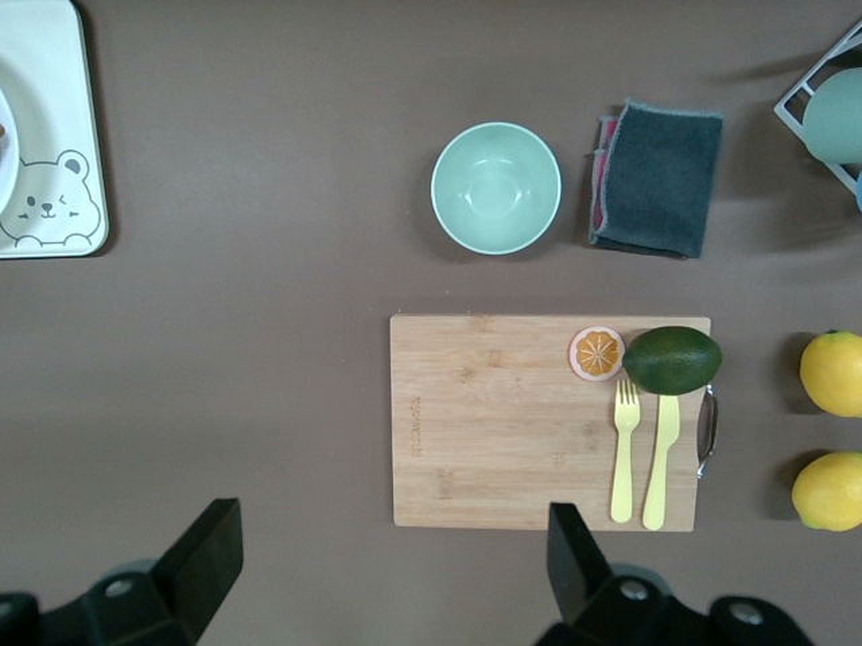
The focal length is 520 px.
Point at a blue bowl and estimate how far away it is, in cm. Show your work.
Pixel: (494, 181)
Edge pixels: (496, 123), (496, 253)
Span in the image = 253 - 123 = 130 px
Real span: about 12.2 cm
Depth = focal length * real span / span in the image = 520 * 12.2 / 130 = 48.8 cm
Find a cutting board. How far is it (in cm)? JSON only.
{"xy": [501, 434], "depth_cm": 56.5}
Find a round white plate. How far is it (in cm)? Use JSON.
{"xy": [10, 151], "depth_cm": 56.0}
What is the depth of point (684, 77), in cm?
51.2
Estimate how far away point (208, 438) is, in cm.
59.9
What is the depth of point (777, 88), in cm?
50.8
